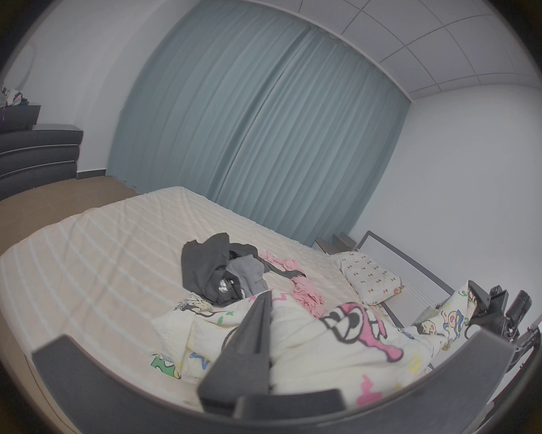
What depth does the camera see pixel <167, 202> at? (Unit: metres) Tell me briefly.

Roughly 0.87 m from the viewpoint.

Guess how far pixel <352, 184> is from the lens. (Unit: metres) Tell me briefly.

Looks like 1.65 m.

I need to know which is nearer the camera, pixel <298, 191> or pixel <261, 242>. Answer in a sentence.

Pixel <261, 242> sits closer.

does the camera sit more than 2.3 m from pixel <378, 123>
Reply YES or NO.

NO

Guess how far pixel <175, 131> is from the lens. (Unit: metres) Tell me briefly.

1.31 m.

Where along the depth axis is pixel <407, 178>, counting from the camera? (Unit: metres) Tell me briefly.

About 1.24 m from the camera.

